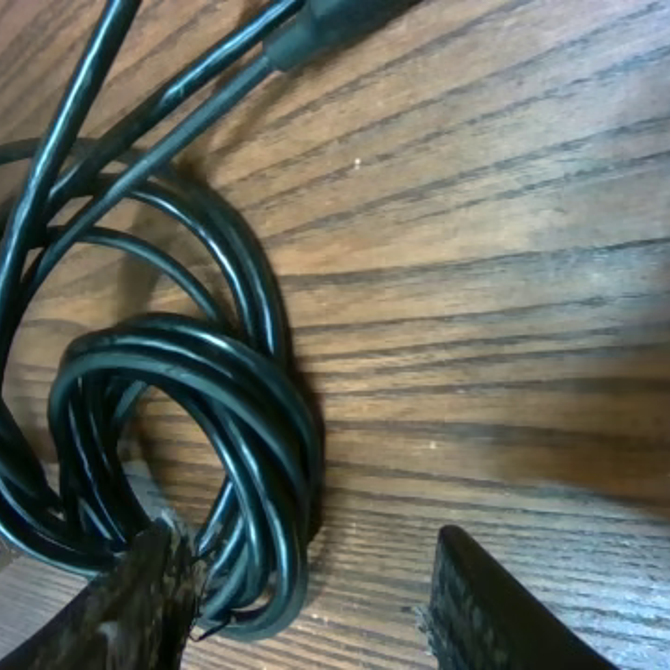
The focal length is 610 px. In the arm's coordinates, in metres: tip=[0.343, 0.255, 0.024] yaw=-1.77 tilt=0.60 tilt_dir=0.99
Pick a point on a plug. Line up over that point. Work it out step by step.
Plug: pixel (328, 34)
Where the gripper would land: (409, 472)
Error right in the picture ≈ -0.016 m
Error up in the picture ≈ 0.084 m
Picture right, in the arm's axes = (cos(yaw), sin(yaw)) = (cos(-1.77), sin(-1.77)) = (-0.198, -0.980)
Picture up, in the arm's axes = (-sin(yaw), cos(yaw)) = (0.980, -0.198)
Move = error right · picture right + error up · picture up = -0.016 · (-0.198, -0.980) + 0.084 · (0.980, -0.198) = (0.085, -0.001) m
Goal = tip + move = (0.343, 0.255) + (0.085, -0.001) = (0.428, 0.254) m
Length of the move = √(0.085² + (-0.001)²) = 0.085 m
Lined up before the move (within 0.02 m)? 0.085 ≥ 0.02, so no
